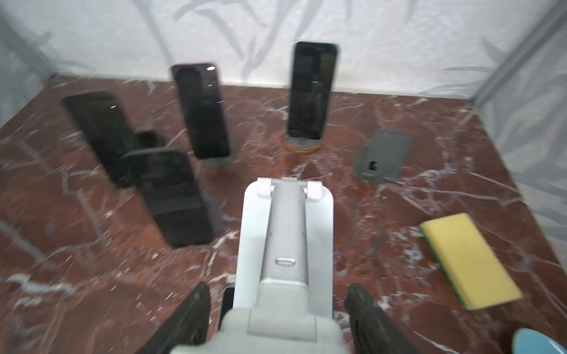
1. Turn the picture a quarter turn clockwise: would the yellow sponge be below or above the dark phone seen at 195,78?
below
2. Reading this photo right to left, which comes first, the black phone seen at 314,55 or the yellow sponge?
the yellow sponge
3. Rotate this image 180 degrees: would the yellow sponge then appear higher than the dark phone seen at 195,78?
yes
